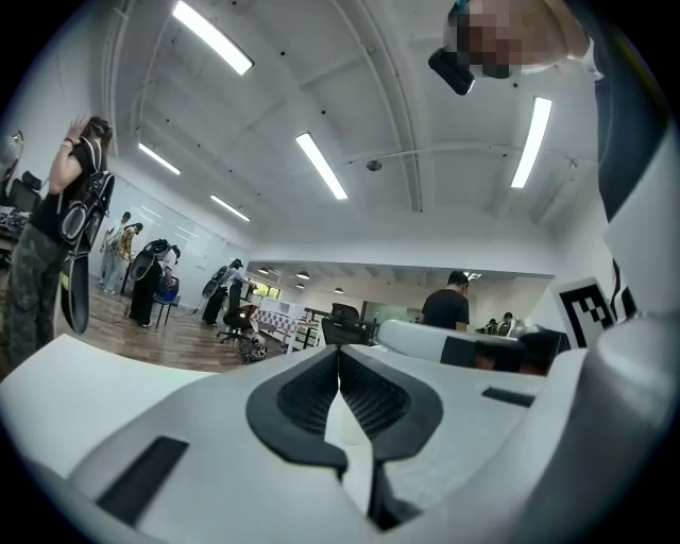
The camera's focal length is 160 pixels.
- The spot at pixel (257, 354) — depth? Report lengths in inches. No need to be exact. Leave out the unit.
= 84
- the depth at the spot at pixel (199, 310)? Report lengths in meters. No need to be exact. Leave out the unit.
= 3.72
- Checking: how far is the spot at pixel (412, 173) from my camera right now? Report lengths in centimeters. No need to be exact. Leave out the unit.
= 236
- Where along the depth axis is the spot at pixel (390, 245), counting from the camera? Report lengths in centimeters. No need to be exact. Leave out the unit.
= 332
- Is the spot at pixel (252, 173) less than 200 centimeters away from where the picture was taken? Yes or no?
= no
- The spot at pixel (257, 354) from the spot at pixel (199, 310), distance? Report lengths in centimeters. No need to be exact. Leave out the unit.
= 324
